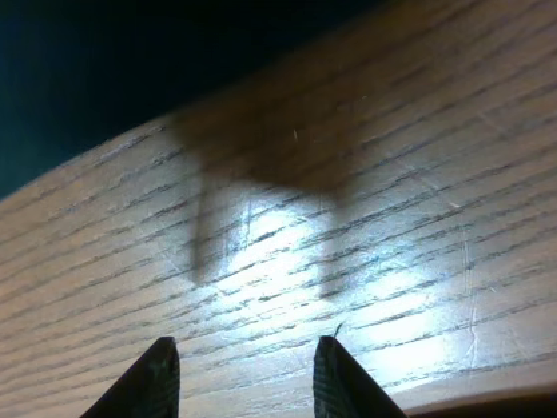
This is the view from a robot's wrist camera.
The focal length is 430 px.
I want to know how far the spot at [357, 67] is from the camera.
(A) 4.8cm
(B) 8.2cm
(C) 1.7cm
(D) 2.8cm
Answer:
B
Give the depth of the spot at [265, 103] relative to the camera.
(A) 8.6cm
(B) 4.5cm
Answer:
A
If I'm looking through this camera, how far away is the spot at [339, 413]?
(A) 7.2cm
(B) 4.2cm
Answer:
A
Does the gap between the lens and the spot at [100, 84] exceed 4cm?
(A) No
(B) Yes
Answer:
B
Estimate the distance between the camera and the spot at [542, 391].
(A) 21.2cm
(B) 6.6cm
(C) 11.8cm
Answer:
C
